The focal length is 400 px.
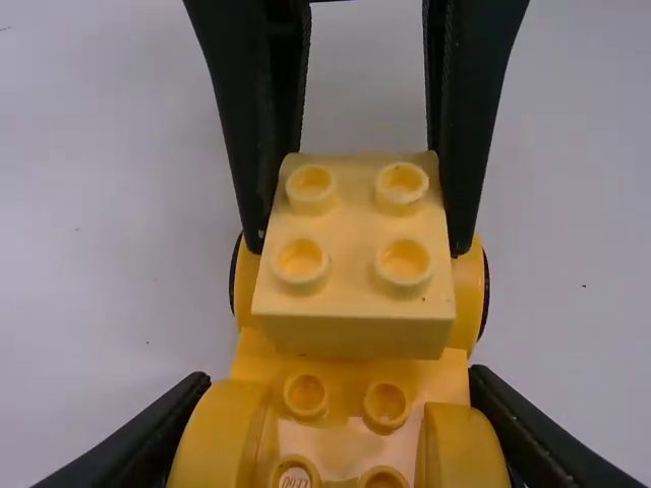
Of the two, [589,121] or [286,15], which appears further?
[589,121]

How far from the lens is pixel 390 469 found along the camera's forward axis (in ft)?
0.234

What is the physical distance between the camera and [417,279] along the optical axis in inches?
2.62

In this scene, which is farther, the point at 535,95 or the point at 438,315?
the point at 535,95

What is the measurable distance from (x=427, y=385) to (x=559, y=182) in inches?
4.03

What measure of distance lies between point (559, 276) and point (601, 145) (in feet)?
0.225

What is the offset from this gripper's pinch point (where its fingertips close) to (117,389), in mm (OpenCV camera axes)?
(-57, 3, 8)

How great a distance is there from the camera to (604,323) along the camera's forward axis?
0.369 feet

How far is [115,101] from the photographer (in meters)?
0.173

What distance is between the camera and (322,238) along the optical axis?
0.074 meters

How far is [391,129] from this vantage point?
161mm

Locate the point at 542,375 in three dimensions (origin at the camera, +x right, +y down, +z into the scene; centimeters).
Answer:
(5.5, 3.4, 10.4)

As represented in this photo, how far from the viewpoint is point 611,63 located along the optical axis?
18.7 cm

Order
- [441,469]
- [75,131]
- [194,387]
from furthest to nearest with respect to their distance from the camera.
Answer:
[75,131]
[194,387]
[441,469]

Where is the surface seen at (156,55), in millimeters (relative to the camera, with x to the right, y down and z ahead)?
(-88, -95, 193)

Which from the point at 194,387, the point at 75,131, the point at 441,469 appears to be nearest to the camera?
the point at 441,469

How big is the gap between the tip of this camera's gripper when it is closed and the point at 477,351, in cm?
4.1

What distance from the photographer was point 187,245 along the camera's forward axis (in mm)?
129

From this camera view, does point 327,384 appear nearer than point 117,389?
Yes

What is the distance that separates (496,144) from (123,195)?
14.1cm

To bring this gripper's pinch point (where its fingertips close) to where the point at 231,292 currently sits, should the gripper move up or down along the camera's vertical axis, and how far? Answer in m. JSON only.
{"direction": "up", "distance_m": 0.024}

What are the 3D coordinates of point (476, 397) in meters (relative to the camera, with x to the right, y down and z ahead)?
(0.029, 0.031, 0.082)

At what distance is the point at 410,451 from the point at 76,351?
0.093 meters

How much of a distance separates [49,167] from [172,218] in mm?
59

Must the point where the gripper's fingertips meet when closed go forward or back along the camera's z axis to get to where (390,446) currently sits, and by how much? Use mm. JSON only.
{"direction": "back", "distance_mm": 19}

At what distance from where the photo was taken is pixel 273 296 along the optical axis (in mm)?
70

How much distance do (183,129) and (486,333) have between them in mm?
137
